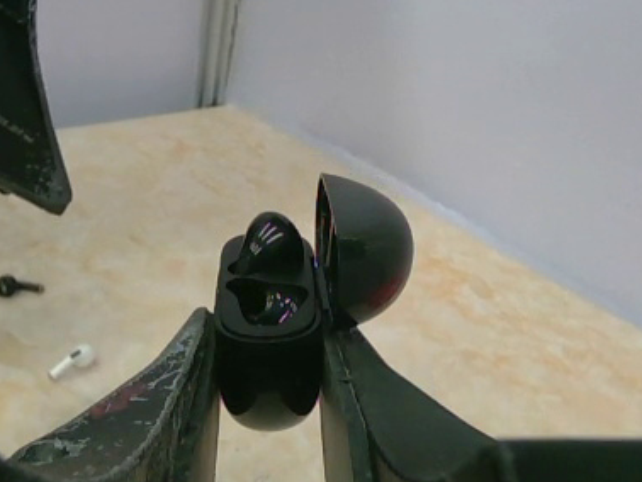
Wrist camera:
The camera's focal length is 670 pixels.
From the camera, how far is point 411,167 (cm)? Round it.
about 77 cm
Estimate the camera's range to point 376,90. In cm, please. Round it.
about 78 cm
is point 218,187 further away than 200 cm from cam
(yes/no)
no
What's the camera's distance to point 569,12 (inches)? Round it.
about 24 in
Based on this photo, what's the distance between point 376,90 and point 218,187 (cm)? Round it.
about 22 cm
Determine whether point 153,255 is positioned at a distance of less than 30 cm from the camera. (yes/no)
no
